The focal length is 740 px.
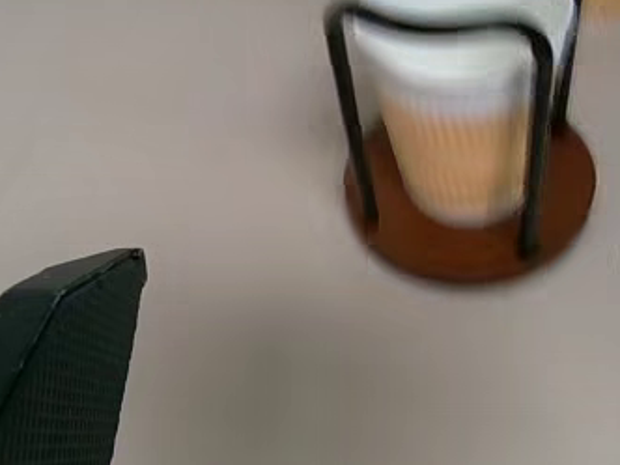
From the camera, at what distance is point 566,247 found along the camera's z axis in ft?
0.950

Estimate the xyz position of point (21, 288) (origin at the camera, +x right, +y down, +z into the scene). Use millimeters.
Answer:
(-31, 6, 80)

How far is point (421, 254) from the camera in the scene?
0.975 feet

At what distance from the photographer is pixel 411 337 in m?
0.289

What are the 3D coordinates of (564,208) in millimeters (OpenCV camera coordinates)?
(103, -10, 296)

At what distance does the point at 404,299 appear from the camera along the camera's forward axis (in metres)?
0.299

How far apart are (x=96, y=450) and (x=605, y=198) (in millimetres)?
269

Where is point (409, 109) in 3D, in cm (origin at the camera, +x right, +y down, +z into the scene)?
(3.5, -4.3, 25.5)

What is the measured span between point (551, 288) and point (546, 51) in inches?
4.07

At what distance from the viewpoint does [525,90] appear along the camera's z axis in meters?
0.240

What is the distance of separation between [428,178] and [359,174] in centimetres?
3.3

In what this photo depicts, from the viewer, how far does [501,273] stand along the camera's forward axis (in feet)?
0.936

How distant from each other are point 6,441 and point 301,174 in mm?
288

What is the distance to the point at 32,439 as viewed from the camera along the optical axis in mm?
67

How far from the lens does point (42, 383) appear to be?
70mm

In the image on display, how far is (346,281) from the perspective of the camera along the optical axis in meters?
0.309
